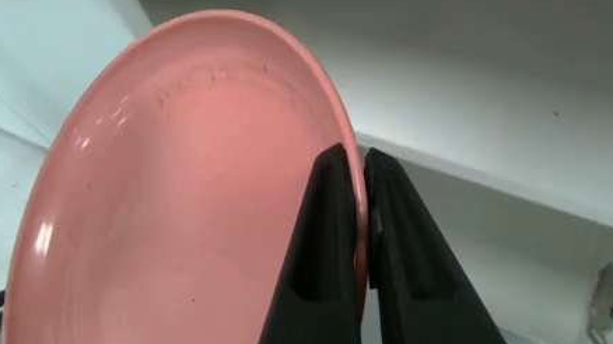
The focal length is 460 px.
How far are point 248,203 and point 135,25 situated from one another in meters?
0.213

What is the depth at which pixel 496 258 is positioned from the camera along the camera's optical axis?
1.557ft

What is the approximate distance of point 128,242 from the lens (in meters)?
0.191

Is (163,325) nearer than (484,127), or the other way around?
(163,325)

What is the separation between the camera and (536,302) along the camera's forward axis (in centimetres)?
44.4

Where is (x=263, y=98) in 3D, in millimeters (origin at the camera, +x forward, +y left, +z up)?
(158, 15, 25)

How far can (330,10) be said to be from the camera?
327 millimetres

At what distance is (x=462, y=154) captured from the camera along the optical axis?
262 millimetres

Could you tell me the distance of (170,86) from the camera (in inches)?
7.24

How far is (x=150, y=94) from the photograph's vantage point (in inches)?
7.45

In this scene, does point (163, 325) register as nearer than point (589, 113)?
Yes

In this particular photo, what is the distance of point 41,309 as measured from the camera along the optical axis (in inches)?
7.48

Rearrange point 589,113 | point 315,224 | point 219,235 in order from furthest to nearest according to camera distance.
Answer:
point 589,113 → point 219,235 → point 315,224

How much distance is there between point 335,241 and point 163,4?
0.345 meters

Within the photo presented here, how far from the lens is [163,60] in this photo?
7.22 inches

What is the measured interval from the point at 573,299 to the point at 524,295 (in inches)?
1.90

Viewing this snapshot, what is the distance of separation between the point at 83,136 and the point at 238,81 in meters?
0.080

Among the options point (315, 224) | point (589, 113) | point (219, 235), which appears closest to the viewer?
point (315, 224)

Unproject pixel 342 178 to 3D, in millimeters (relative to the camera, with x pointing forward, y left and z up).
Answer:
(111, -9, -2)

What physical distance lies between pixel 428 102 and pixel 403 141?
0.098 ft

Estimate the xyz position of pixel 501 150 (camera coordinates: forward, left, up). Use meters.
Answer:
(0.257, -0.113, 0.012)

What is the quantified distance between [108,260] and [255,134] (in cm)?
8.8

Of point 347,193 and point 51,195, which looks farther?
point 51,195
